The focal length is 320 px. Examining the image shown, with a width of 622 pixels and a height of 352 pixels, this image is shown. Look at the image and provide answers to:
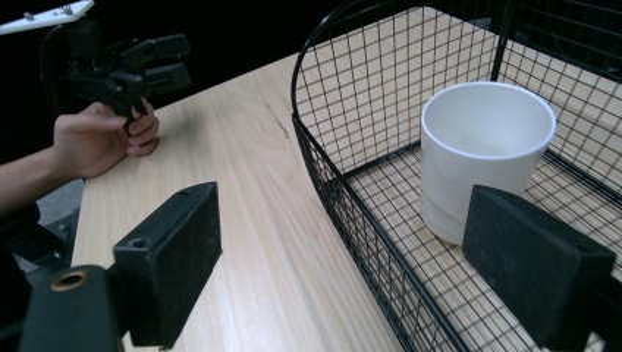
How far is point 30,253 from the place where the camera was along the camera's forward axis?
1.152 metres

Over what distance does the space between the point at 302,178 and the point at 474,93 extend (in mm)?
183

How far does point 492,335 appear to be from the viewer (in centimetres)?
21.0

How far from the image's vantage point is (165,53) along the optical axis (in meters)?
0.407

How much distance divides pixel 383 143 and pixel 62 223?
4.819 ft

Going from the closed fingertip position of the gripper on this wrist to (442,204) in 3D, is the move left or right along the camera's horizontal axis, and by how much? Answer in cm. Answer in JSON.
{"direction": "right", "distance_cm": 8.1}

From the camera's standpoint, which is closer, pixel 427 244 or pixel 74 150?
pixel 427 244

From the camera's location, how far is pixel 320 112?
0.414 meters

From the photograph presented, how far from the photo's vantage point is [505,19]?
10.58 inches

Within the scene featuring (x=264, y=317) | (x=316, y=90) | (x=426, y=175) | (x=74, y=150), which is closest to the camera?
(x=426, y=175)

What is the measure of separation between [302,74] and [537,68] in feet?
1.003

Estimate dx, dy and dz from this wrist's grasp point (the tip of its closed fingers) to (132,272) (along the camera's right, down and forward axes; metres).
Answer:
(-0.043, 0.012, -0.052)

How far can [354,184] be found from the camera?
12.62 inches

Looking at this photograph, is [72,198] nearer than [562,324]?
No

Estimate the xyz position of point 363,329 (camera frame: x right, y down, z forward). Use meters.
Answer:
(0.038, 0.111, 0.229)

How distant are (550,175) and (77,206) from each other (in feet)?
5.413

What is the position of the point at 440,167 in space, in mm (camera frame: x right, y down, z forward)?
(79, -5, 194)

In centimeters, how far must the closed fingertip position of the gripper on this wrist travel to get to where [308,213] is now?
19.9

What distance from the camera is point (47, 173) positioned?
0.383 meters

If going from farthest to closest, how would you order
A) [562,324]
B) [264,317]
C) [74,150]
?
[74,150] → [264,317] → [562,324]

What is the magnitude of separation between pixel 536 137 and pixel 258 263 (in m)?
0.229

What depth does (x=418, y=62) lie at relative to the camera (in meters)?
0.445

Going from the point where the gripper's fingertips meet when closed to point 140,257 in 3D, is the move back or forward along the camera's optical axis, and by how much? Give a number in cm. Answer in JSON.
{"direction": "back", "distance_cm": 5.3}

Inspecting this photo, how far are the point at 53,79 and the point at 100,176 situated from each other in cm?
12.5

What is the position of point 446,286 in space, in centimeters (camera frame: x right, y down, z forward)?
(10.2, 8.3, 23.7)

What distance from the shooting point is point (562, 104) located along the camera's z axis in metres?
0.335

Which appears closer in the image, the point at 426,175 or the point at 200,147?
the point at 426,175
